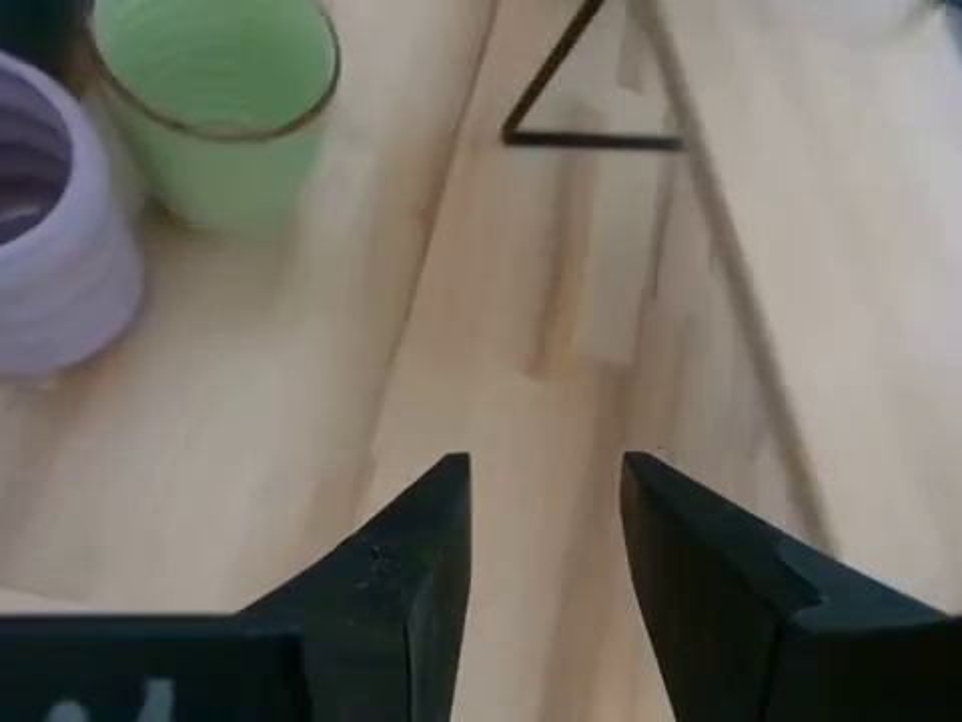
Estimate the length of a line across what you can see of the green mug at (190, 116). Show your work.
True span ~ 7.3 cm
Edge pixels: (113, 116), (319, 116)
Span in the image = 319 - 113 = 206 px
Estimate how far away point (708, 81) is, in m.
0.266
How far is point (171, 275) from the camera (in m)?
0.308
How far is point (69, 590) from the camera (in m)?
0.257
